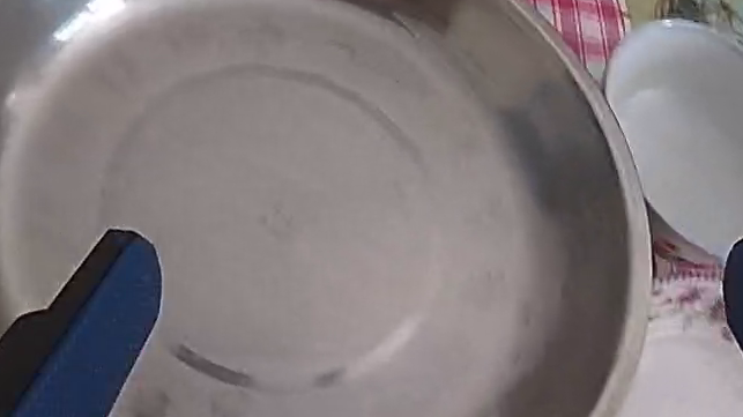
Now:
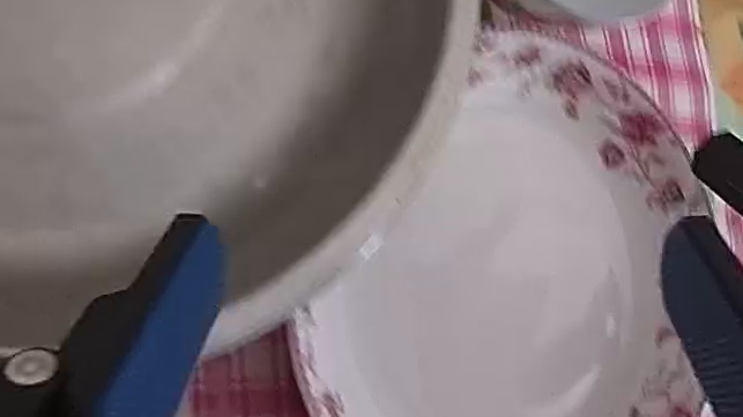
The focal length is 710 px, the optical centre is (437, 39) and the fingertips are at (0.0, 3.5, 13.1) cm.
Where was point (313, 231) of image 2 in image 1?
out of view
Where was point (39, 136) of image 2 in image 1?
[289, 401]
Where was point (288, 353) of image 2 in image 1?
out of view
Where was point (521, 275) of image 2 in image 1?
out of view
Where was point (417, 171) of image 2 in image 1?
out of view
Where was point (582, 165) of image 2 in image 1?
[738, 381]
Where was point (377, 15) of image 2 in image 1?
[566, 286]
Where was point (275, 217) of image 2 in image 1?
out of view
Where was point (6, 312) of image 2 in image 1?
out of view
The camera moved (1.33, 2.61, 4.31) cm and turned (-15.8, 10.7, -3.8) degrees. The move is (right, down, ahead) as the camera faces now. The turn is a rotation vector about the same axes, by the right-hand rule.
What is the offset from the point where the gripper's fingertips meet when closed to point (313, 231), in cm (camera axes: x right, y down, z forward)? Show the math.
Match in image 1: out of view, so can't triangulate
Depth by eye: about 15.6 cm
Right of the camera: about -2.8 cm
Down from the camera: about 4.4 cm
From the fingertips = (right, down, depth) - fingertips = (-2.8, 4.4, 15.6) - (0.0, 3.5, 13.1) = (-2.8, 0.9, 2.5) cm
Between the fingers? no
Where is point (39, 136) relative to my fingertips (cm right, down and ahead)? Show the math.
Match in image 1: (289, 401)
Lens distortion: too large to triangulate
Depth by eye: about 15.0 cm
Right of the camera: about -9.6 cm
Down from the camera: about 2.3 cm
From the fingertips = (right, down, depth) - fingertips = (-9.6, 2.3, 15.0) - (0.0, 3.5, 13.1) = (-9.6, -1.2, 1.9) cm
Between the fingers? no
